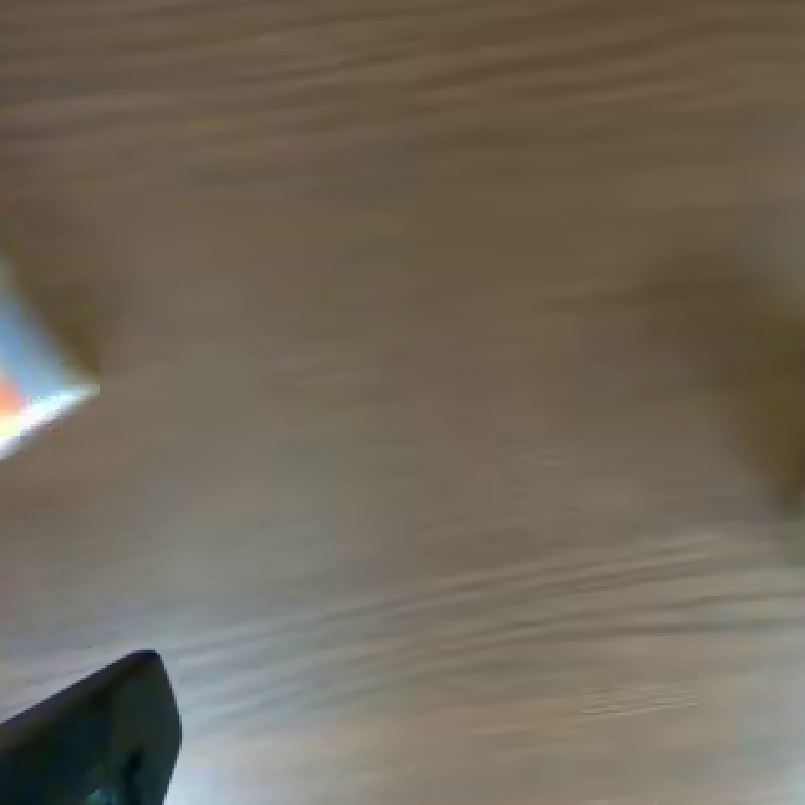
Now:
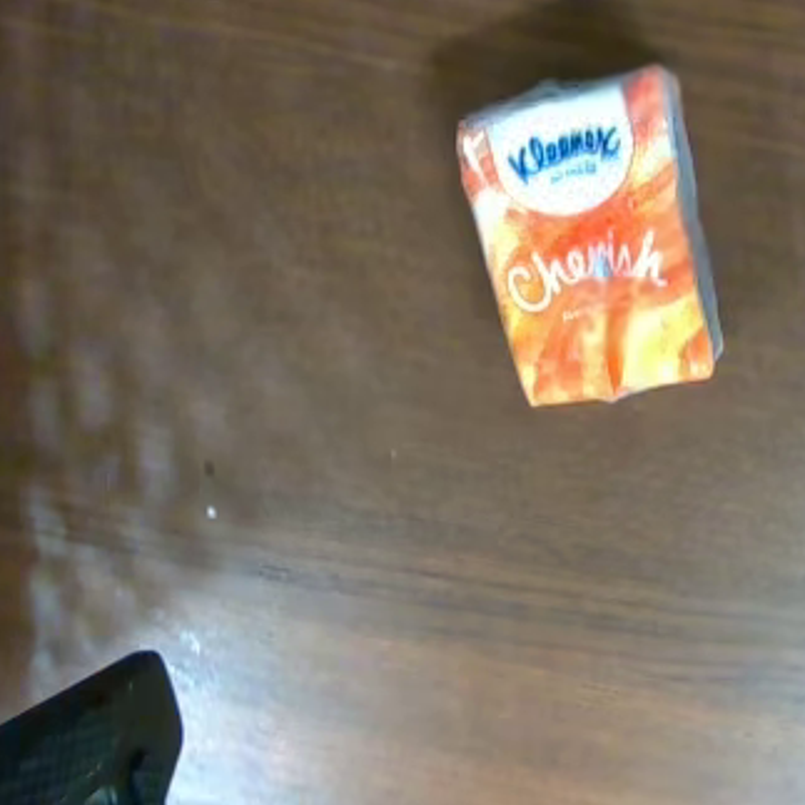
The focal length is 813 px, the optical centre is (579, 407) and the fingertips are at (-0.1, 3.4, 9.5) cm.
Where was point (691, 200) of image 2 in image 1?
out of view
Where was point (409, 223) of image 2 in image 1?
out of view
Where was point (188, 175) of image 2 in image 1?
out of view
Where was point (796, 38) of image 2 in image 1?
[2, 92]
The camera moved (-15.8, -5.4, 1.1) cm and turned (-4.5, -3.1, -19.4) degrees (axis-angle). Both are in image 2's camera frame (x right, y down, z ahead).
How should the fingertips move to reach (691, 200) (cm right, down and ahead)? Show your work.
In image 1: out of view, so can't triangulate
Depth by eye ~ 19.9 cm
Right of the camera = (x - centre x) * depth / focal length = (691 - 579) * 19.9 / 813 = 2.7 cm
Down from the camera = (y - centre y) * depth / focal length = (200 - 407) * 19.9 / 813 = -5.1 cm
From the fingertips = (right, down, depth) - fingertips = (2.7, -5.1, 19.9) - (-0.1, 3.4, 9.5) = (2.8, -8.5, 10.4) cm
Between the fingers? no
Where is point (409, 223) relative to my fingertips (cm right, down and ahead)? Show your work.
In image 1: out of view, so can't triangulate
Depth by eye ~ 22.7 cm
Right of the camera = (x - centre x) * depth / focal length = (409 - 579) * 22.7 / 813 = -4.7 cm
Down from the camera = (y - centre y) * depth / focal length = (223 - 407) * 22.7 / 813 = -5.1 cm
From the fingertips = (right, down, depth) - fingertips = (-4.7, -5.1, 22.7) - (-0.1, 3.4, 9.5) = (-4.6, -8.5, 13.2) cm
Between the fingers? no
